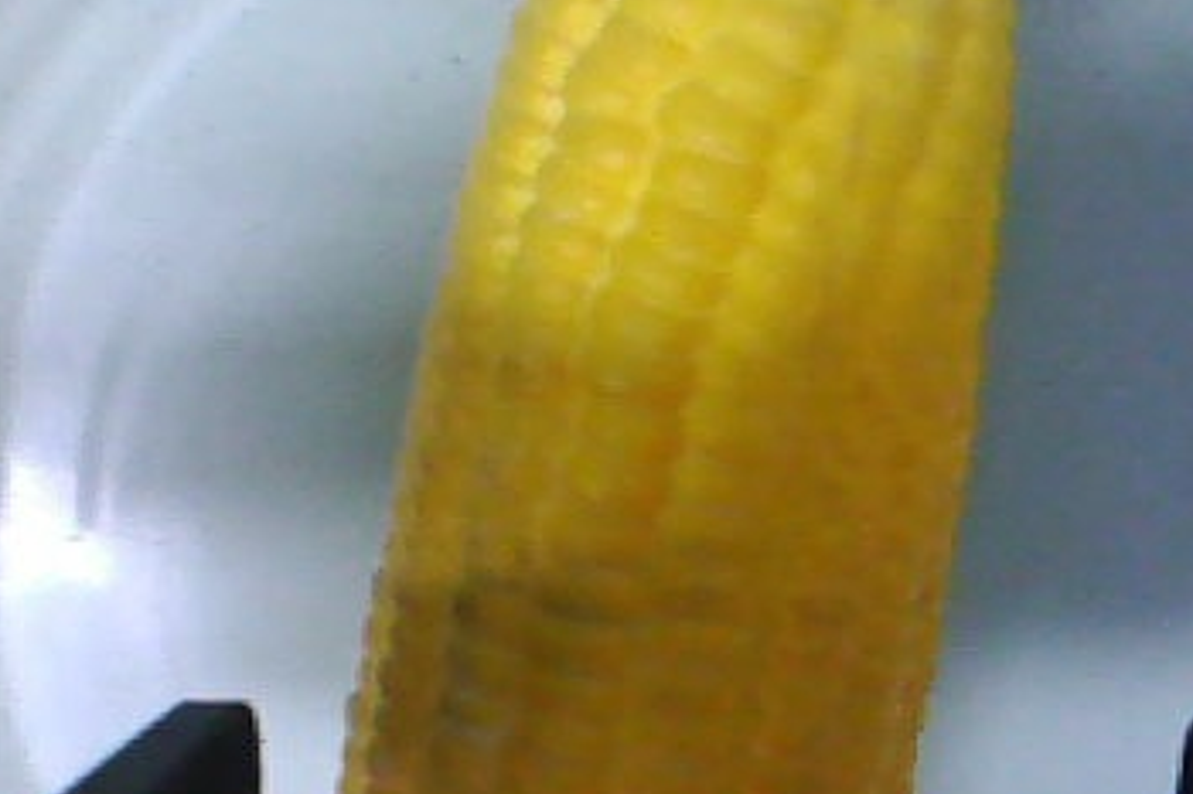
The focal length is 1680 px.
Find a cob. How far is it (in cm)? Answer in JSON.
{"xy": [639, 710], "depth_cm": 12.2}
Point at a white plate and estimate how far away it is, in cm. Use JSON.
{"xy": [76, 18], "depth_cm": 14.9}
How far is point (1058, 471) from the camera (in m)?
0.178
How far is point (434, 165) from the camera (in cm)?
15.9
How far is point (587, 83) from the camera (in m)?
0.121
